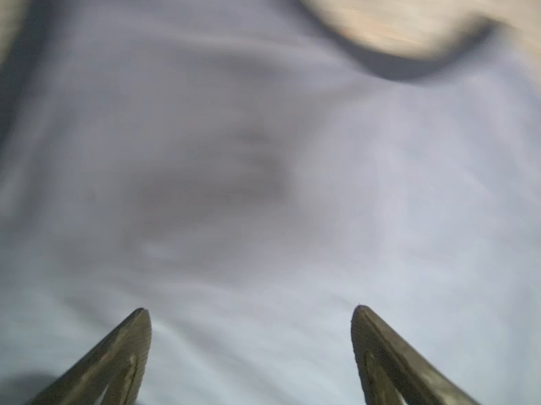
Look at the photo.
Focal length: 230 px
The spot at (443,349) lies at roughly 21.3 cm from the camera.
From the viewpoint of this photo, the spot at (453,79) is 20.0 cm away.
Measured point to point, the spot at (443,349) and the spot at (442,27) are 24.9 cm apart.
